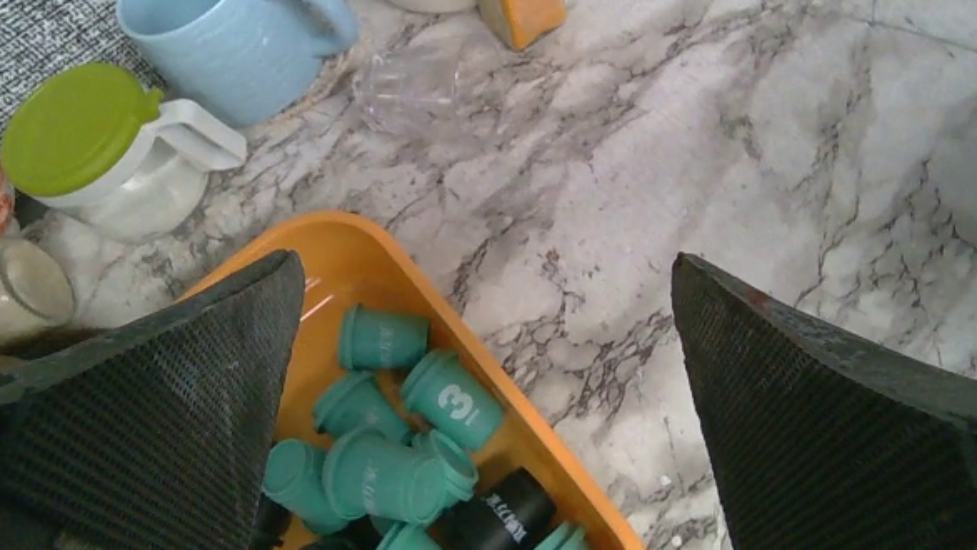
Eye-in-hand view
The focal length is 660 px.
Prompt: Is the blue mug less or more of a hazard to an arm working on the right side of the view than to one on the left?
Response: Less.

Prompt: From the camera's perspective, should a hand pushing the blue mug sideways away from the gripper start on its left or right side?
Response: Right.

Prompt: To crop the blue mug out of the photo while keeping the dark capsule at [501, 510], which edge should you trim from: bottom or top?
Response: Top.

